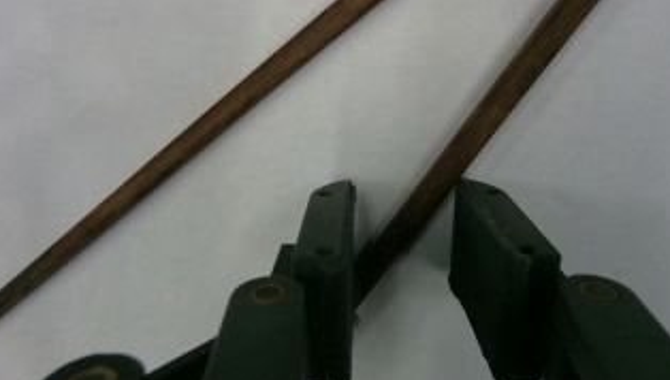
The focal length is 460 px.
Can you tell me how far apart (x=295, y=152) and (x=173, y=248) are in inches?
1.51

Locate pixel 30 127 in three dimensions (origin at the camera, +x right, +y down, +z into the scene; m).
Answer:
(-0.071, -0.015, 0.113)

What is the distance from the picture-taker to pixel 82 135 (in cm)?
11.2

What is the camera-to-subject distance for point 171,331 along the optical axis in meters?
0.120

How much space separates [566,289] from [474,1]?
0.064 meters

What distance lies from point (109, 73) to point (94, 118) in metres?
0.011

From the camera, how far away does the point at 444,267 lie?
110 millimetres

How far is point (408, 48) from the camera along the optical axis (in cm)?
10.1

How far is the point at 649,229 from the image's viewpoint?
10.3 cm

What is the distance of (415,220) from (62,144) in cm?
8.5

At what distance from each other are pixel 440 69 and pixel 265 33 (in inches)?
1.56

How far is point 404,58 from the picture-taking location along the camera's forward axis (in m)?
0.102

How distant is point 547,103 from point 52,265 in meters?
0.125

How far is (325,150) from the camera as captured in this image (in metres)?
0.107

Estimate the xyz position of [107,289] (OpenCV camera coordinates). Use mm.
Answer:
(-56, 25, 119)

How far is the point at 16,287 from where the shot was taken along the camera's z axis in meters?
0.121

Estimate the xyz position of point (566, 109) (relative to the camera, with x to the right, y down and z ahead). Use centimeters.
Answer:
(5.2, -1.8, 10.0)

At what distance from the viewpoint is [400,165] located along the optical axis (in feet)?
0.348
